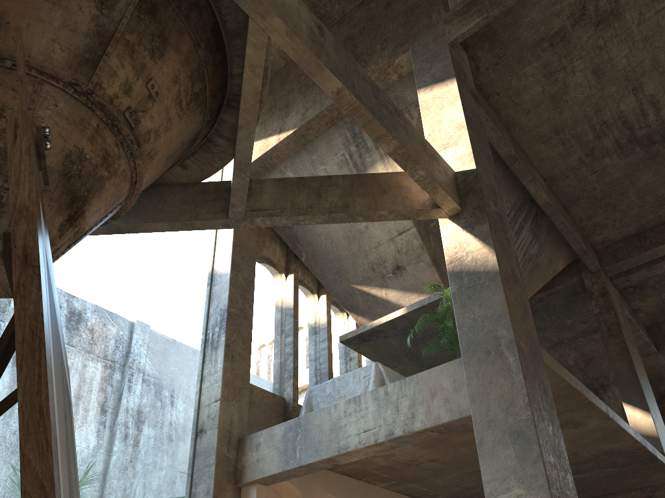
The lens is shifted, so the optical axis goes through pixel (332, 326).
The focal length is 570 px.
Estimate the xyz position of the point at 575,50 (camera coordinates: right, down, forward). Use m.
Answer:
(3.87, -4.40, 9.11)

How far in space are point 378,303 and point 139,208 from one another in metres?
4.85

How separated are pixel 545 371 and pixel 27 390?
20.3ft

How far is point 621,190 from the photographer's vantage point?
467 inches

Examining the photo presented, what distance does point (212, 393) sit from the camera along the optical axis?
8.81m

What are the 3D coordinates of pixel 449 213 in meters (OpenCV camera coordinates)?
(1.42, -1.37, 6.90)

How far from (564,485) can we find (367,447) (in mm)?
2419

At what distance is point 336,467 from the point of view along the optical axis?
933 cm

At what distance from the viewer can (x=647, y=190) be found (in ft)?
39.0

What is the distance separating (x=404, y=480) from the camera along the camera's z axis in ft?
33.1

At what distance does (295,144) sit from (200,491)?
634 cm

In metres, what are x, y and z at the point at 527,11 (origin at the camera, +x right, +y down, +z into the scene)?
(2.92, -4.72, 8.54)

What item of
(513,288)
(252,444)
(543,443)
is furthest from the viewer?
(252,444)

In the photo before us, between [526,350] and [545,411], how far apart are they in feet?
2.14

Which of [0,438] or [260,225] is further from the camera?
[0,438]

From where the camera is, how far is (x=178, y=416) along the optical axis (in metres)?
51.1

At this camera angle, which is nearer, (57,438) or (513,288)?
(57,438)

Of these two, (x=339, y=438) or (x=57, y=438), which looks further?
(x=339, y=438)

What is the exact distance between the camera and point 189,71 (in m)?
5.29

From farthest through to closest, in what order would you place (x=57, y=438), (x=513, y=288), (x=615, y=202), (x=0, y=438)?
(x=0, y=438) → (x=615, y=202) → (x=513, y=288) → (x=57, y=438)

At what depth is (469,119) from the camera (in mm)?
7596

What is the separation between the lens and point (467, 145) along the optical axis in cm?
725

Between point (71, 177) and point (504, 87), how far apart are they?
774cm
